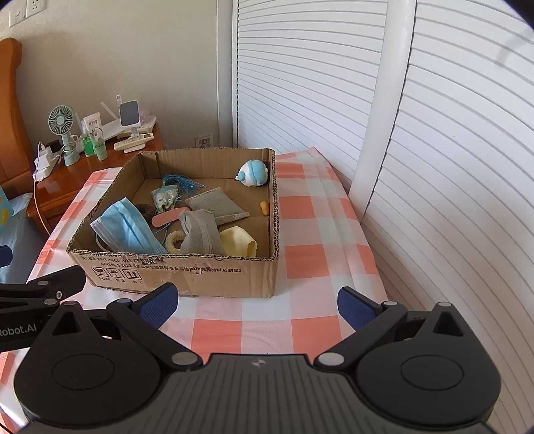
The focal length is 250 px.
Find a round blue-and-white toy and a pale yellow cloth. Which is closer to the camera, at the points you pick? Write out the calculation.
Round blue-and-white toy: at (254, 174), depth ≈ 40.1 cm
Pale yellow cloth: at (239, 242), depth ≈ 30.8 cm
Compare the depths: 30.8 < 40.1
Closer: pale yellow cloth
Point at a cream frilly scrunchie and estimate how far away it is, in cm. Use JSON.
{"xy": [174, 240], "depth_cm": 32.2}
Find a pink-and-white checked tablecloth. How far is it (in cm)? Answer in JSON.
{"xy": [300, 257], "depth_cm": 33.4}
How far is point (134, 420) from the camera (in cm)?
3.3
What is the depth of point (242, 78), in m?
0.831
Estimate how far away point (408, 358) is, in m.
0.050
